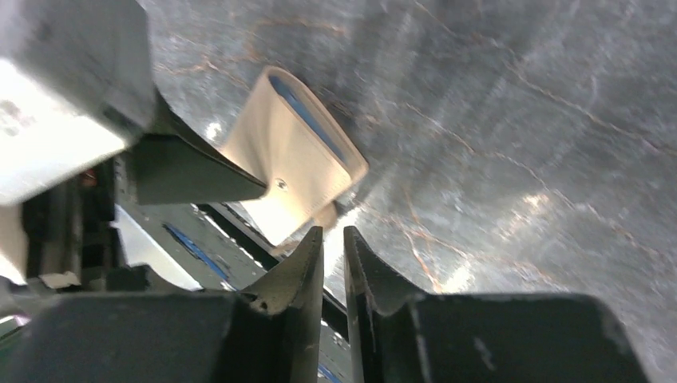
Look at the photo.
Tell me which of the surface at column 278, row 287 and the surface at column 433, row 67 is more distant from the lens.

the surface at column 433, row 67

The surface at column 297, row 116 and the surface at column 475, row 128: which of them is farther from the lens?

the surface at column 297, row 116

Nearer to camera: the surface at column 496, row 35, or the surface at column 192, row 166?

the surface at column 496, row 35

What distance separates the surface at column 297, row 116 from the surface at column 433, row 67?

about 7.3 centimetres

